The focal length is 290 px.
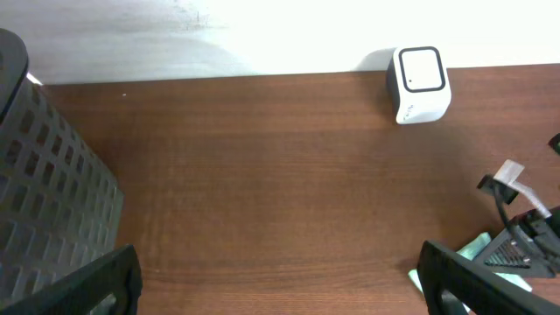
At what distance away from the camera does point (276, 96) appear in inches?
23.33

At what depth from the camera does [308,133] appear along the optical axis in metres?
0.55

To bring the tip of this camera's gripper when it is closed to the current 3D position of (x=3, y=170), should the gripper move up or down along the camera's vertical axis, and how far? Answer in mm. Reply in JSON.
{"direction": "up", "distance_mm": 23}

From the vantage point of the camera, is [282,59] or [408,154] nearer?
[408,154]

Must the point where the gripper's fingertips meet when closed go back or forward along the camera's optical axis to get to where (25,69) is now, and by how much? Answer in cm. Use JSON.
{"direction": "forward", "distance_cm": 16.7}

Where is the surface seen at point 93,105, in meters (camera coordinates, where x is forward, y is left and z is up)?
(0.609, 0.408, 0.115)

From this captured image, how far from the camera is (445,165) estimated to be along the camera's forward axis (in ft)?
1.63

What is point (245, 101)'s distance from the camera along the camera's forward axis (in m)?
0.59

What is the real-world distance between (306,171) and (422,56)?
0.29 meters

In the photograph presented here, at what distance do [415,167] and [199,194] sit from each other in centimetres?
38.3

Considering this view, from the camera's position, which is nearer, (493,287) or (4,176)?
(493,287)

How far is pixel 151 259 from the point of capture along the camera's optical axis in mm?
446

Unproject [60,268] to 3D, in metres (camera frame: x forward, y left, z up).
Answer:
(0.327, 0.257, -0.128)

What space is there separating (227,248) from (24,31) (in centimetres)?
56.4

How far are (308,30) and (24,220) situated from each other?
49.6 centimetres

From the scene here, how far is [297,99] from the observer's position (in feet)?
1.93

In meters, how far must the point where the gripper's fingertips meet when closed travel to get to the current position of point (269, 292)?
0.36

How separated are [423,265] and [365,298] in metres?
0.36

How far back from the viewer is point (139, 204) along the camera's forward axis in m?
0.49

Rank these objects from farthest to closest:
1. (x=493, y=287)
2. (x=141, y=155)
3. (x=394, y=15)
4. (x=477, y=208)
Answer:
(x=141, y=155) → (x=394, y=15) → (x=477, y=208) → (x=493, y=287)

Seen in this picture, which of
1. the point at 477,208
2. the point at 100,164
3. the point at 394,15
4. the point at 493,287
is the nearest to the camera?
the point at 493,287

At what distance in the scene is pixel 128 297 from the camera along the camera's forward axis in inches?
3.58

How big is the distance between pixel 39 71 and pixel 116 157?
0.30m

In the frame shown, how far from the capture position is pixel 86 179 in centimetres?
37.7

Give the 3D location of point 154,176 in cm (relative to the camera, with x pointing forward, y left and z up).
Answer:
(51.8, 23.3, -3.3)

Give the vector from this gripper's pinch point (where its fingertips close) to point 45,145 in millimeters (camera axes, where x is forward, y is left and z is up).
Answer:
(206, 252, 47)

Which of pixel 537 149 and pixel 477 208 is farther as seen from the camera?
pixel 537 149
